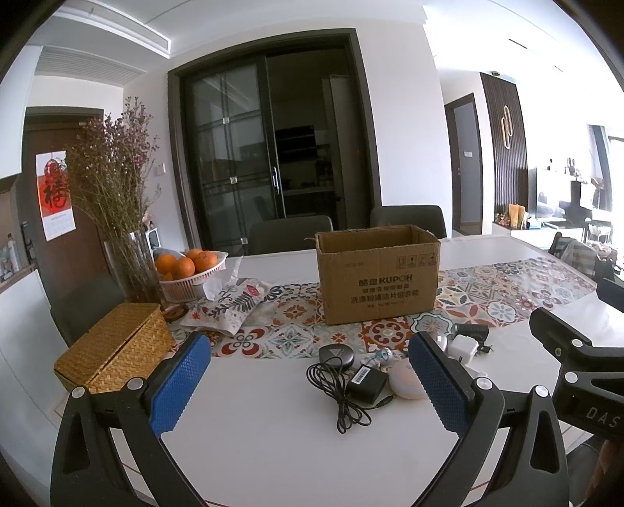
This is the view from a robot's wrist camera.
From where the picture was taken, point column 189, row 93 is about 57.4 in away.
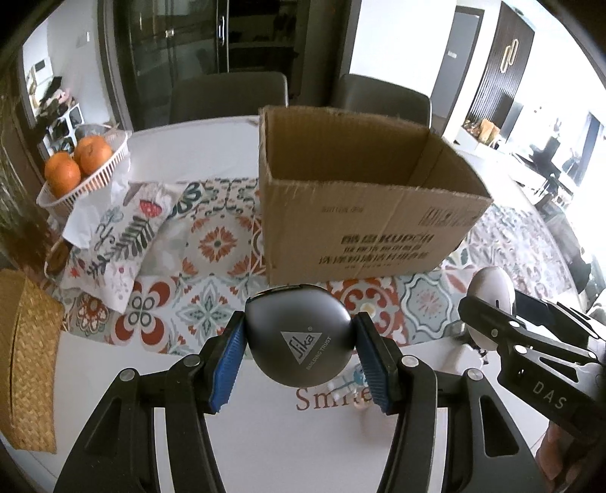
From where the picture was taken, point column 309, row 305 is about 4.2 in away.
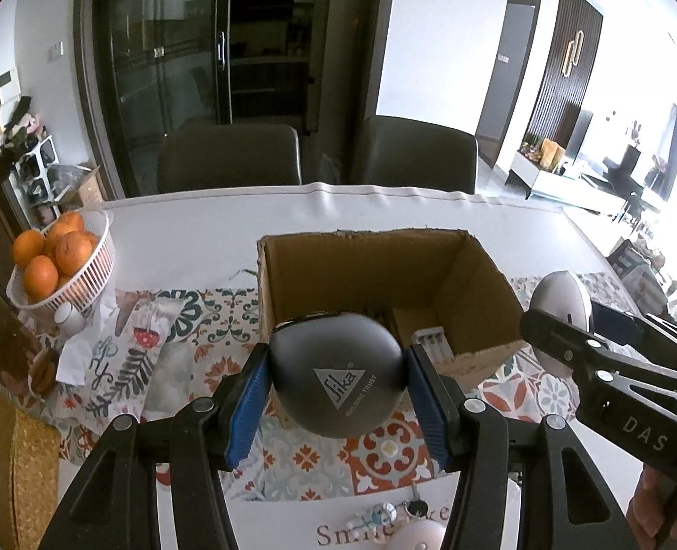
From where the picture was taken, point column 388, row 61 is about 41.6 in away.
